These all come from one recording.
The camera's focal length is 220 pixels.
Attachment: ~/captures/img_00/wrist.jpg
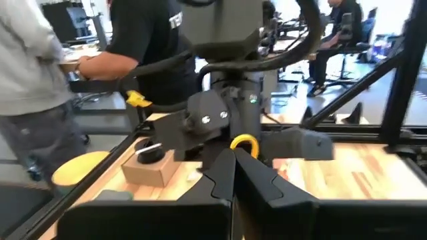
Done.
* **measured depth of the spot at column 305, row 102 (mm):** 2737
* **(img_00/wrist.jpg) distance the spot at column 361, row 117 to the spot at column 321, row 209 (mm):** 752
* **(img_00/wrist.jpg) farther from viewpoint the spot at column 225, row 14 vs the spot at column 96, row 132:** spot at column 96, row 132
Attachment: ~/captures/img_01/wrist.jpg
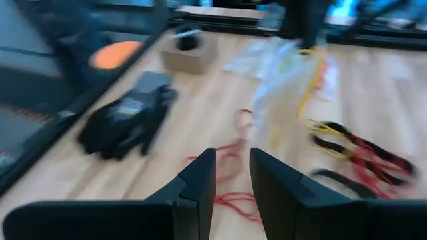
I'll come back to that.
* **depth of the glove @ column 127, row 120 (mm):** 406
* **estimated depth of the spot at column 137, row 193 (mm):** 326
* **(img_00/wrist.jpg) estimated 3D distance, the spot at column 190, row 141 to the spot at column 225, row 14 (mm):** 100
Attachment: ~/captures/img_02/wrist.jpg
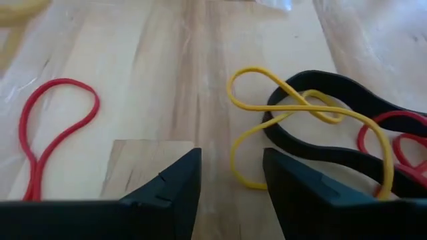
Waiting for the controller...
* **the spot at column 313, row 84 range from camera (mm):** 125
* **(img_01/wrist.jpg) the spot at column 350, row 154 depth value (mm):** 337
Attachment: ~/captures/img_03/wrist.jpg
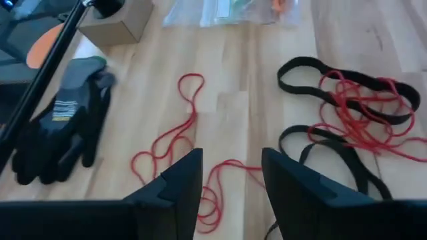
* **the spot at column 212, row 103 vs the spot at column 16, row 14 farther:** spot at column 16, row 14
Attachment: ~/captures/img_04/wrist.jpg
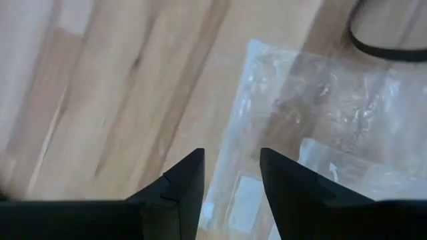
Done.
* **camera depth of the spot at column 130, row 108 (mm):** 217
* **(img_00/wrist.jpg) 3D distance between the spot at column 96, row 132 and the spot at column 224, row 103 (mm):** 2042
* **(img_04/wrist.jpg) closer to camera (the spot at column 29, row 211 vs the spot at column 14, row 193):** spot at column 29, row 211
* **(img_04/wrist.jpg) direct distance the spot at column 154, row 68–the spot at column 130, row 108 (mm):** 48
